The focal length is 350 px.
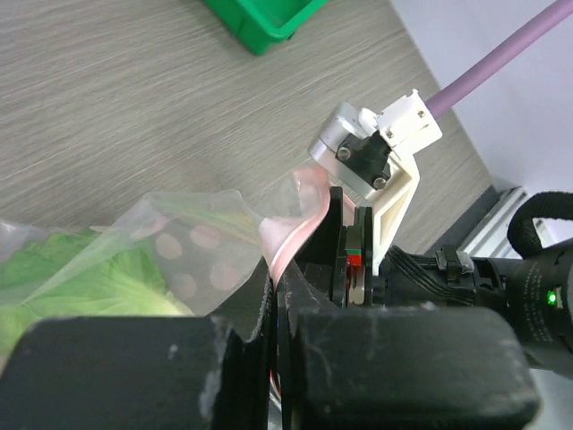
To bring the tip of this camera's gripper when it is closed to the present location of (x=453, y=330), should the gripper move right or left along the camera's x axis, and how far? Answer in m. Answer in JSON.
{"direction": "right", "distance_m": 0.019}

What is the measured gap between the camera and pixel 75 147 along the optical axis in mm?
337

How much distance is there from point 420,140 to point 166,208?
0.915 ft

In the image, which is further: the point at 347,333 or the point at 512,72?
the point at 512,72

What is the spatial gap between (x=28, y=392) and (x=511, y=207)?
71.2 centimetres

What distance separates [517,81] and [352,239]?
543 mm

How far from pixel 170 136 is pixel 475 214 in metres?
0.488

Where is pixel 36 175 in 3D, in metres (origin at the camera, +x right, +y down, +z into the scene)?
(-0.231, -0.038, 0.319)

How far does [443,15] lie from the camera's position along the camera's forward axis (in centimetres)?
56.8

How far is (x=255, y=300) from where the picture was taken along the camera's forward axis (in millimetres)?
94

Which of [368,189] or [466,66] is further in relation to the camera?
[466,66]

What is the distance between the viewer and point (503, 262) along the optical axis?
0.189 metres

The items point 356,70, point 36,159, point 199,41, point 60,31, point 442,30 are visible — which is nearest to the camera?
point 36,159

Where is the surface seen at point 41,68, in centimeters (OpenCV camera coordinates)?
(-23.8, -14.4, 33.6)

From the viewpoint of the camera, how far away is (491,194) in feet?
2.003

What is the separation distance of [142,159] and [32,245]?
0.415 feet

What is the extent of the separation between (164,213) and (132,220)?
0.103ft

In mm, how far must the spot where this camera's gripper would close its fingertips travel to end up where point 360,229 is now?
53

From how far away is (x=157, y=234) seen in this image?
1.164ft

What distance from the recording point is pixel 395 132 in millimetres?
148

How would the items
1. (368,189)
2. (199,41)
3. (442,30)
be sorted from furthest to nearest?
(442,30) → (199,41) → (368,189)

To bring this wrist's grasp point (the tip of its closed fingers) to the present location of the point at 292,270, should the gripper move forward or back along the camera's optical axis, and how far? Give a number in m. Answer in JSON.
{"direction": "back", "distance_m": 0.028}

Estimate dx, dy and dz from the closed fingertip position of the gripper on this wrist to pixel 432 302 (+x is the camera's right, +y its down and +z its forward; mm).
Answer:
(79, 26, 31)

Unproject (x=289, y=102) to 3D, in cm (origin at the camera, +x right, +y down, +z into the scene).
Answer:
(0.3, -14.7, 45.1)

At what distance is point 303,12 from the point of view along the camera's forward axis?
40.8 cm

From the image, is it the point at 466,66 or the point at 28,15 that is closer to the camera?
the point at 28,15

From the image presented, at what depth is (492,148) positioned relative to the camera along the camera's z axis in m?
0.627
